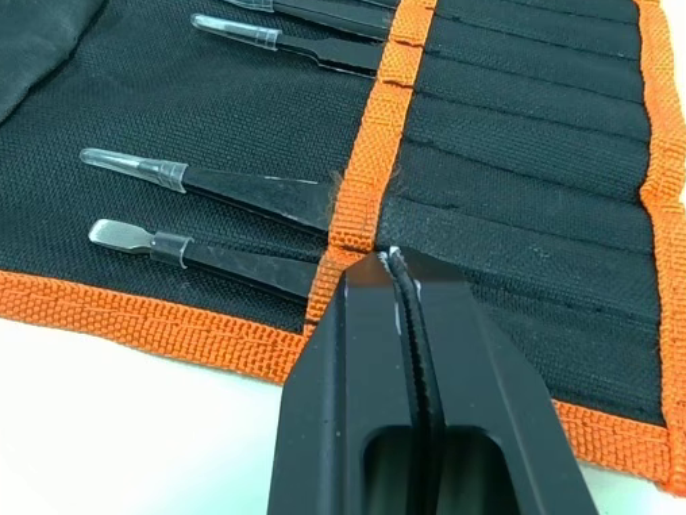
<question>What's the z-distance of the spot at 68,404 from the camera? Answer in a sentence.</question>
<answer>The spot at 68,404 sits about 0.095 m away.</answer>
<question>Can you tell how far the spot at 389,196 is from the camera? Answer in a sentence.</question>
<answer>The spot at 389,196 sits about 0.110 m away.</answer>
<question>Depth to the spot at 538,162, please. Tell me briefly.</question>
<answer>Approximately 0.113 m.</answer>
